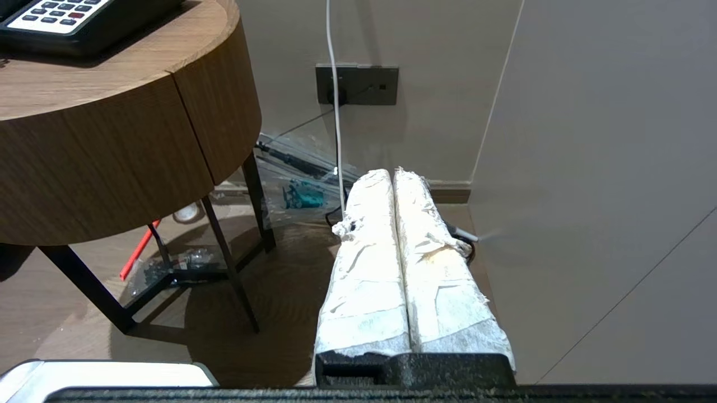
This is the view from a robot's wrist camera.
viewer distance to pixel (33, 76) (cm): 32.9
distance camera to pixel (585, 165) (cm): 48.9
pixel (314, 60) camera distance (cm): 75.8
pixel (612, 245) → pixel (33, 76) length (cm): 64.3
